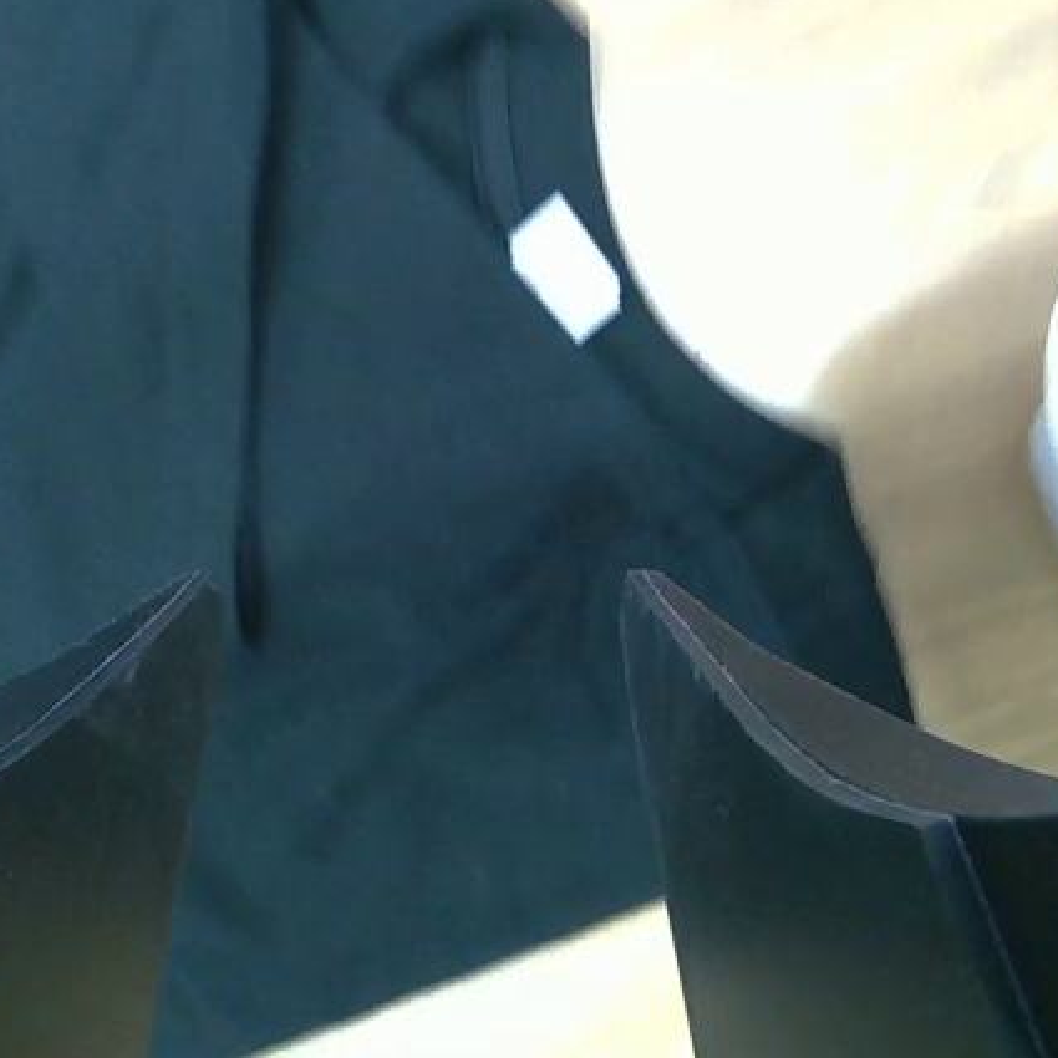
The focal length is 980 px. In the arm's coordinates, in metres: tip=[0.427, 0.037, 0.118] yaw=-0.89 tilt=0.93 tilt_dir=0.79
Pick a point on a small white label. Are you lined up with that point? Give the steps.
Small white label: at (558, 262)
Spot straight below the gripper: (487, 566)
Error right in the image ~ 0.019 m
Error up in the image ~ 0.074 m
Image right, in the arm's axes = (cos(yaw), sin(yaw)) = (cos(-0.89), sin(-0.89)) = (0.629, -0.777)
Image up, in the arm's axes = (-sin(yaw), cos(yaw)) = (0.777, 0.629)
Move = error right * image right + error up * image up = 0.019 * (0.629, -0.777) + 0.074 * (0.777, 0.629) = (0.069, 0.032) m
Target = tip + move = (0.427, 0.037) + (0.069, 0.032) = (0.496, 0.069) m
Length of the move = sqrt(0.069**2 + 0.032**2) = 0.076 m
Lined up (within 0.02 m)? 0.076 >= 0.02, so no
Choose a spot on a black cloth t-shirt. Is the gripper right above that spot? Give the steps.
Black cloth t-shirt: at (93, 200)
Spot straight below the gripper: (487, 566)
Error right in the image ~ -0.100 m
Error up in the image ~ 0.095 m
Image right, in the arm's axes = (cos(yaw), sin(yaw)) = (cos(-0.89), sin(-0.89)) = (0.629, -0.777)
Image up, in the arm's axes = (-sin(yaw), cos(yaw)) = (0.777, 0.629)
Move = error right * image right + error up * image up = -0.100 * (0.629, -0.777) + 0.095 * (0.777, 0.629) = (0.011, 0.137) m
Target = tip + move = (0.427, 0.037) + (0.011, 0.137) = (0.438, 0.174) m
Length of the move = sqrt(0.011**2 + 0.137**2) = 0.137 m
Lined up (within 0.02 m)? 0.137 >= 0.02, so no
